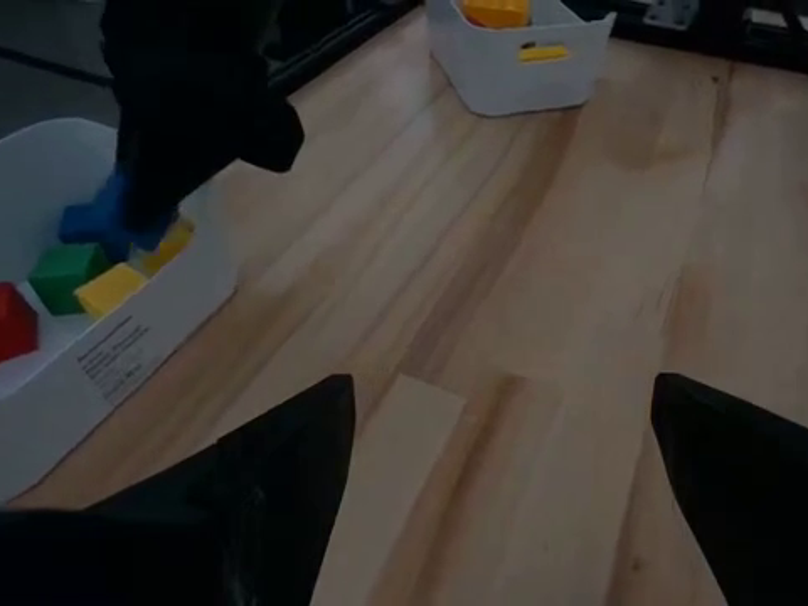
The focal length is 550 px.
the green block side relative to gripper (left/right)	Left.
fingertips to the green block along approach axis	0.20 m.
